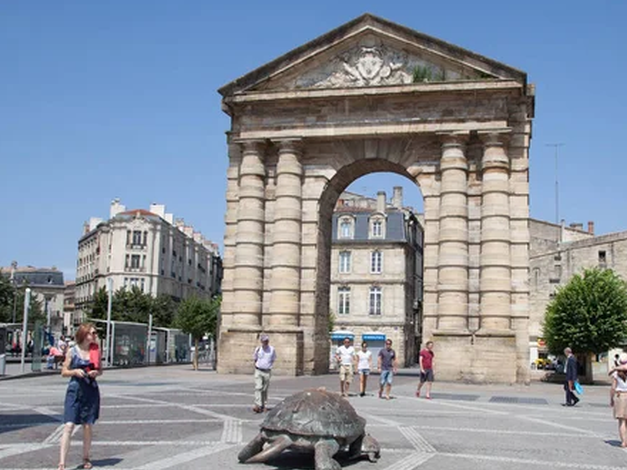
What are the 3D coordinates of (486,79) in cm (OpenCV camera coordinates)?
(667, -601, 2869)

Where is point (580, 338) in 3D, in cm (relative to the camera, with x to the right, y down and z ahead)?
(1300, 502, 3582)

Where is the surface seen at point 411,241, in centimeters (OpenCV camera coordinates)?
(823, 54, 6257)

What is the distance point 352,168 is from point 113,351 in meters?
16.9

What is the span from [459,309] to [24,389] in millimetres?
15346

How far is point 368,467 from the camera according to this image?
8991mm

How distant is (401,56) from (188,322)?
2918 centimetres

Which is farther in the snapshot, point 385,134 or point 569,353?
point 385,134

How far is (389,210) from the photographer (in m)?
61.0

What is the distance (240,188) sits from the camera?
31.1m

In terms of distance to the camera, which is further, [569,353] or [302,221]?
[302,221]

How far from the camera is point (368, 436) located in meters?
9.51

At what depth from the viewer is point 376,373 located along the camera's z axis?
120 feet

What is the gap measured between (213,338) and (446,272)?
32.5 metres

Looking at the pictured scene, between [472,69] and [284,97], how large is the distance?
296 inches

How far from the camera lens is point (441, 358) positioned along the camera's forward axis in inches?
1090

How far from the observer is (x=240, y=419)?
13.8 meters

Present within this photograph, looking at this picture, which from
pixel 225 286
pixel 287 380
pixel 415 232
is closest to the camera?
pixel 287 380

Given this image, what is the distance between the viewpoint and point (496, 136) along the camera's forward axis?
28.4 metres

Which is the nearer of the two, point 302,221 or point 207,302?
point 302,221

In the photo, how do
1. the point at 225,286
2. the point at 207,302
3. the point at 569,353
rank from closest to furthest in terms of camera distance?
the point at 569,353, the point at 225,286, the point at 207,302

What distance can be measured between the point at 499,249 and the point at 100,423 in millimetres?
18770

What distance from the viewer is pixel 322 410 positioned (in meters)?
8.93
